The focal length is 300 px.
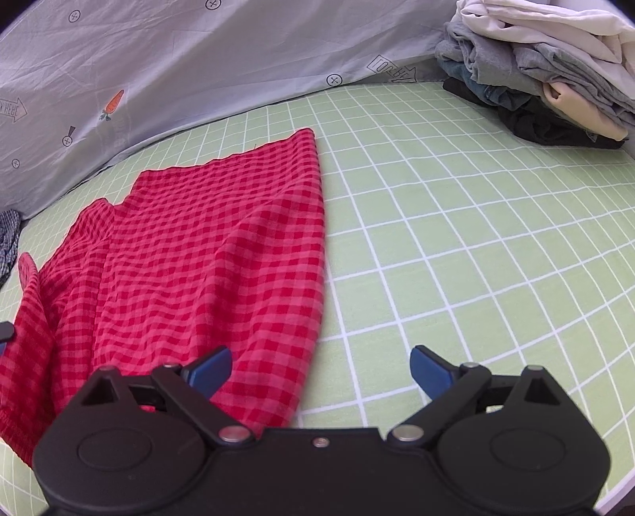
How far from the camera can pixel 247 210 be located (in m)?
0.27

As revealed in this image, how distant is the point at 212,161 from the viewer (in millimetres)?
354

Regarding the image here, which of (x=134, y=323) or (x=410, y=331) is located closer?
(x=410, y=331)

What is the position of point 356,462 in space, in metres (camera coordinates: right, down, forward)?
(0.006, 0.036, 0.046)

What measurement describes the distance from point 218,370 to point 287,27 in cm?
54.0

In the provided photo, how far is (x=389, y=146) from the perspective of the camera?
320 millimetres

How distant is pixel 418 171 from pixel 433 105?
0.21m

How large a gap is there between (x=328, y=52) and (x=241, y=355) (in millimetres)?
518

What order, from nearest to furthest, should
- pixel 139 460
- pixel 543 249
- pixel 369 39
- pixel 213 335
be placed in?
pixel 139 460 → pixel 213 335 → pixel 543 249 → pixel 369 39

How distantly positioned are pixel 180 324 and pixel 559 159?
46.9cm

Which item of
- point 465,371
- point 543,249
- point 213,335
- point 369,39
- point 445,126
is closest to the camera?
point 465,371

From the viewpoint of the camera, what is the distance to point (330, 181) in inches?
11.38

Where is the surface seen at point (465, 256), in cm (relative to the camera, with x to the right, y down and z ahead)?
(11.0, -1.1, 20.9)

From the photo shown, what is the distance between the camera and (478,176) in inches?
10.47

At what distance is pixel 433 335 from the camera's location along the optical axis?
0.18 m

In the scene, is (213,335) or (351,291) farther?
(351,291)

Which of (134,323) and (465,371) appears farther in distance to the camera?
(134,323)

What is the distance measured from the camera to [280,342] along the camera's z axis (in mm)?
168

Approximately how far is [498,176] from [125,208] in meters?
0.45

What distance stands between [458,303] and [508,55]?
0.31 m

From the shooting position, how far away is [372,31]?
391 mm

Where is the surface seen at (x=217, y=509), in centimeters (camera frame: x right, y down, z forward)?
(-1.7, 3.9, 3.3)

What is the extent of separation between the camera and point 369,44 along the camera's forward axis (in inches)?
16.19
